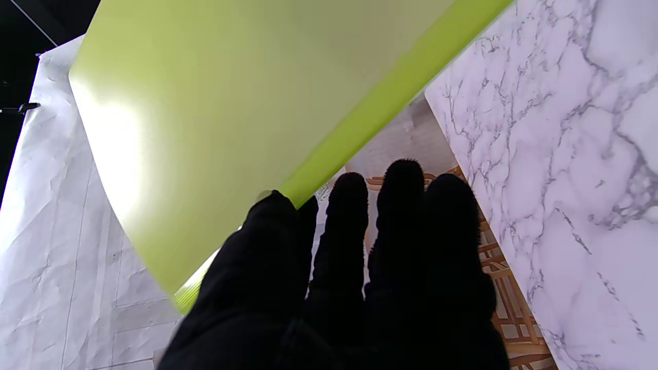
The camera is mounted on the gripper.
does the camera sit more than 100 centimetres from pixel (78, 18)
yes
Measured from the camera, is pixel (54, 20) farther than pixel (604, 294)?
yes
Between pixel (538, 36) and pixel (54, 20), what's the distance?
378.8 centimetres
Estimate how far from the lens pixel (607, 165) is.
21.4 centimetres
